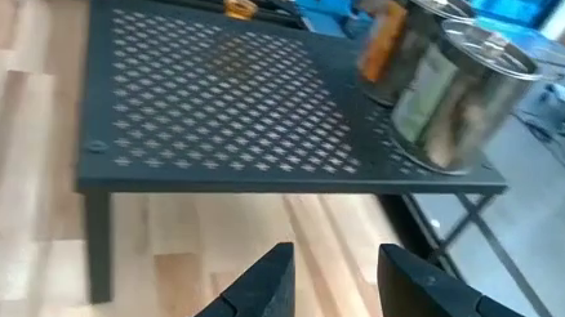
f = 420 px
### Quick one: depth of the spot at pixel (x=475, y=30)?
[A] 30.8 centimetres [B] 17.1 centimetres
A

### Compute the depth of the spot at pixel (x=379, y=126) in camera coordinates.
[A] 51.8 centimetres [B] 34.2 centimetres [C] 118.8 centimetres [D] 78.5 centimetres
B

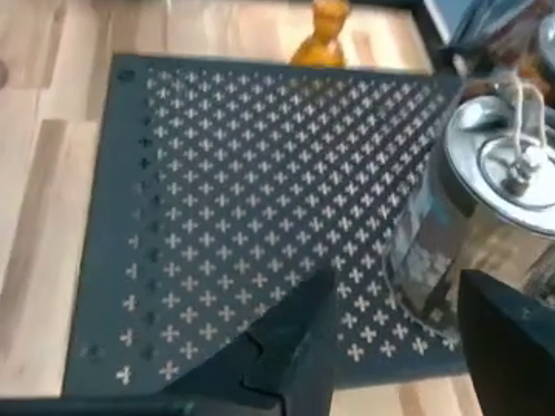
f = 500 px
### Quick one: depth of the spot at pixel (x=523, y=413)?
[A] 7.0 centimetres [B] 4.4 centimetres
A

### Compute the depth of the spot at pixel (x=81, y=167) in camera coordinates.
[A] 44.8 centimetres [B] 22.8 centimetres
A

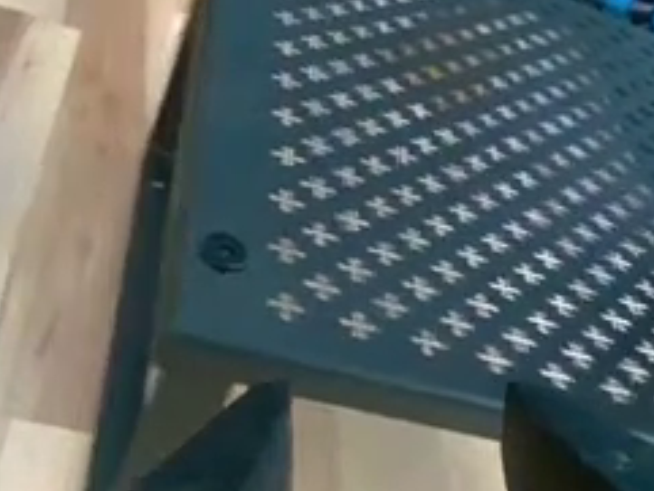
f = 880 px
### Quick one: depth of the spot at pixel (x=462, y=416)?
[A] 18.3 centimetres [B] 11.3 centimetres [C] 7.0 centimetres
A

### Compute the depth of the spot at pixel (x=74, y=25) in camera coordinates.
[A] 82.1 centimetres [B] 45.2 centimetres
B

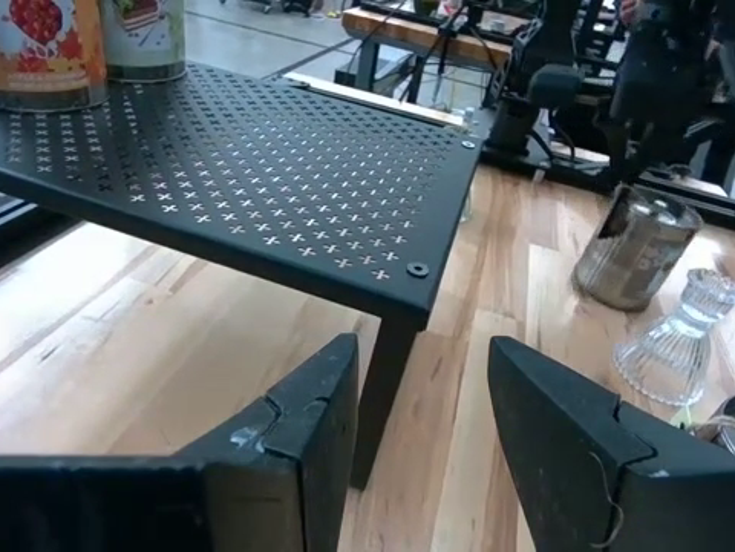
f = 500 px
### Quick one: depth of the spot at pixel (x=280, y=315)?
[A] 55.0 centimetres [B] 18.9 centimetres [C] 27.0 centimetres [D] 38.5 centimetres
D

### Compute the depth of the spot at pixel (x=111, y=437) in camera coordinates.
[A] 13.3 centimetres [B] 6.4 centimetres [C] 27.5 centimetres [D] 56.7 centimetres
C

